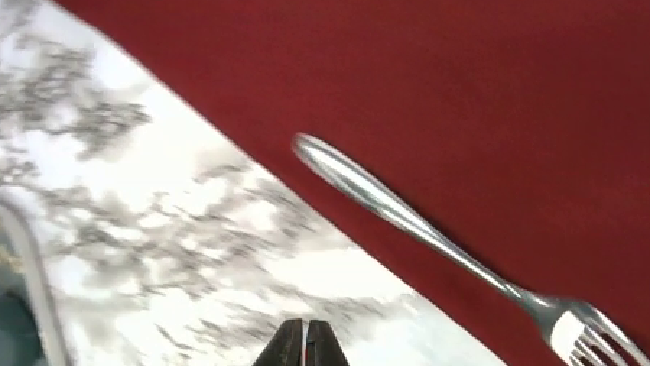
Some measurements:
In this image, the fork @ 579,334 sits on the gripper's right.
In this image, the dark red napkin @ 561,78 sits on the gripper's right.
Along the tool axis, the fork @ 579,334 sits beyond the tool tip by 1.7 inches.
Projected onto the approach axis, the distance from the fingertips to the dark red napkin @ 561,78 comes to 4.0 inches.
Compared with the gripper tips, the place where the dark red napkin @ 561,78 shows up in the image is higher.
